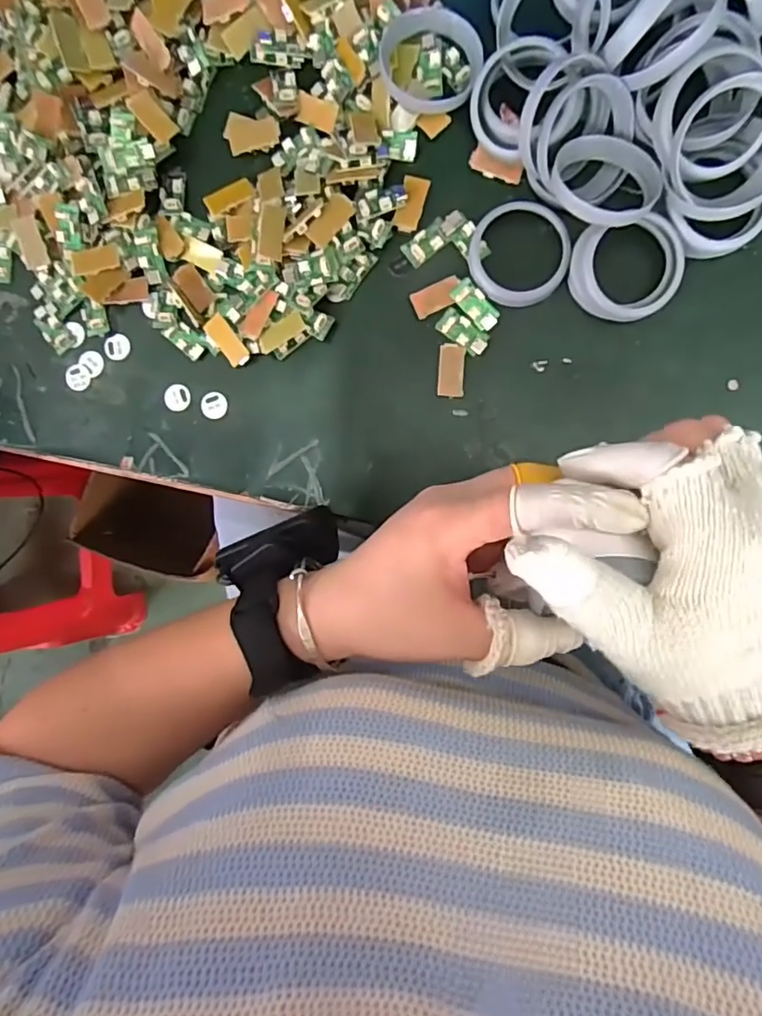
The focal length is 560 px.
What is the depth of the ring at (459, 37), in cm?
32.3
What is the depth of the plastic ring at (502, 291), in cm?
33.2
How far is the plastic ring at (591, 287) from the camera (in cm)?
32.2
